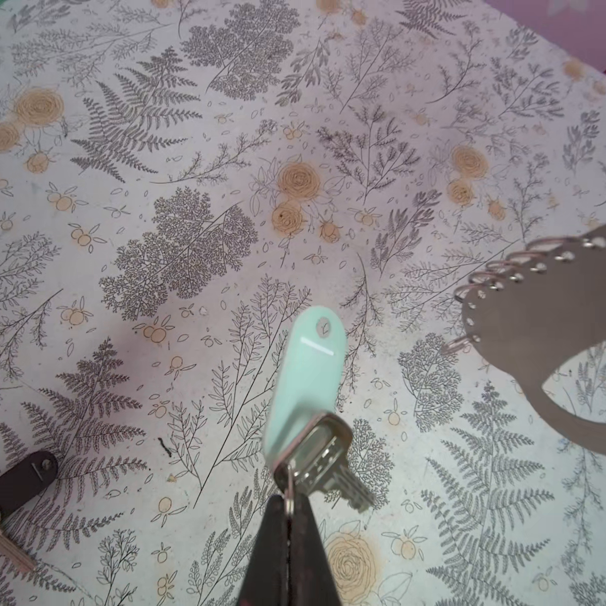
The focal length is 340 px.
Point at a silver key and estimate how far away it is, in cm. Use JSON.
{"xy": [312, 461], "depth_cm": 9.1}
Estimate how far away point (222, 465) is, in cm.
23.4
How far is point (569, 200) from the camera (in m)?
0.352
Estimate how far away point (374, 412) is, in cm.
25.9
